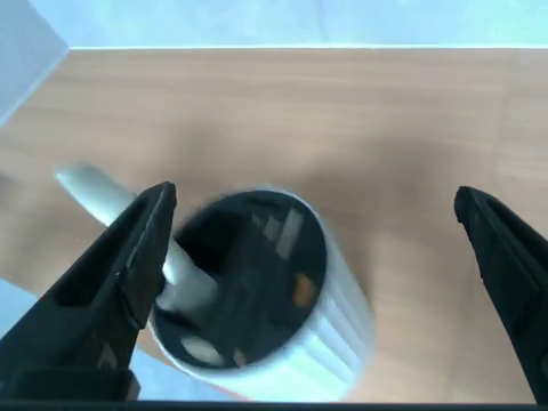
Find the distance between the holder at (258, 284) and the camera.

27.8cm

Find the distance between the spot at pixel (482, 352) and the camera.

37.1cm

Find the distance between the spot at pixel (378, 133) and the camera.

57.3cm

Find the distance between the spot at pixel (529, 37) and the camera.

49.3cm

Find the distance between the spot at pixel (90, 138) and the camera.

85.4cm

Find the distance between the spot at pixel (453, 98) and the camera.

55.6cm

